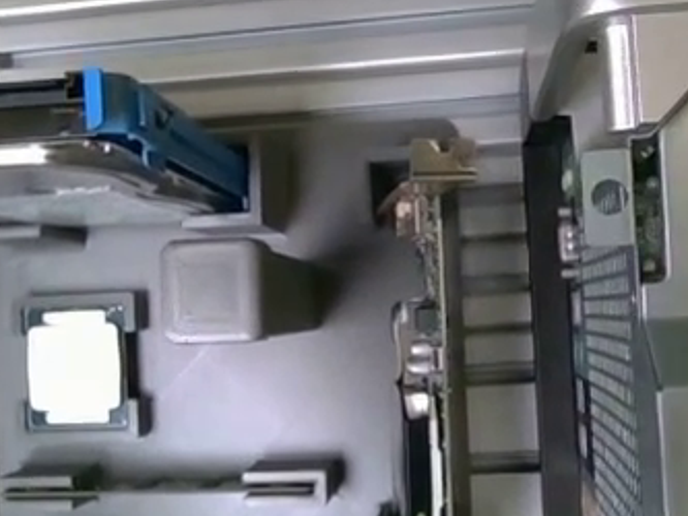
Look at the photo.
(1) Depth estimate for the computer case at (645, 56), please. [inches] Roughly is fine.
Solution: 7 inches.
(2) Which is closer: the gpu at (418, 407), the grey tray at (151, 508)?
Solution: The gpu.
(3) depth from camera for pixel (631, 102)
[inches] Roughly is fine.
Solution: 8 inches.
